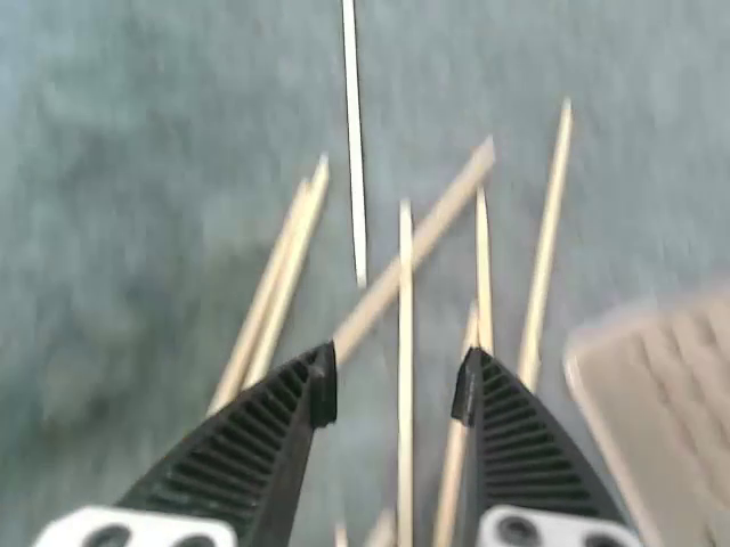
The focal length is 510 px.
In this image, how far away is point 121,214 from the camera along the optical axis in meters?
0.23

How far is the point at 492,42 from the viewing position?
323 mm

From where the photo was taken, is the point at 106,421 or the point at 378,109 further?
the point at 378,109

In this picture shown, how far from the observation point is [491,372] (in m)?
0.12

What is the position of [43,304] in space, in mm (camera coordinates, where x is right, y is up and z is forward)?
(-134, -12, 208)

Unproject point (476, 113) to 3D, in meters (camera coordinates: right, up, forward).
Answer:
(0.058, 0.094, 0.300)

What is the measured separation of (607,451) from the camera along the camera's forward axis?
0.767 feet

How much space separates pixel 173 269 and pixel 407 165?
0.422 ft

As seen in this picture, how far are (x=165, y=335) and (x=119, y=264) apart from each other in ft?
0.12

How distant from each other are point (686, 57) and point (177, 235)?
1.152ft

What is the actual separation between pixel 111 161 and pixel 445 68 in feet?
0.62

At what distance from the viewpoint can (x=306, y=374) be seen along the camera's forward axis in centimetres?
11.6

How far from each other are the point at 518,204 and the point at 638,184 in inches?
3.25

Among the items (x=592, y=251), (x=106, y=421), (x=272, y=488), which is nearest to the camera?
(x=272, y=488)

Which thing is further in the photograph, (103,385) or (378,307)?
(378,307)

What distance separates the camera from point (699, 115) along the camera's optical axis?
338mm

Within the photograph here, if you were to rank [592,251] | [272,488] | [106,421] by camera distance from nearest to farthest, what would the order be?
[272,488] → [106,421] → [592,251]

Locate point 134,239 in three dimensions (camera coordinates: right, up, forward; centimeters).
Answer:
(-10.6, 1.5, 22.5)

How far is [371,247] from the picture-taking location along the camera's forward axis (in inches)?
9.86

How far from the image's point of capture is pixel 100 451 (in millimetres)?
195

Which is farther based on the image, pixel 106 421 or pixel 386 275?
pixel 386 275

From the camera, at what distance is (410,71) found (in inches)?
11.80

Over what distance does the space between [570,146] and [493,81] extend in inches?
2.39
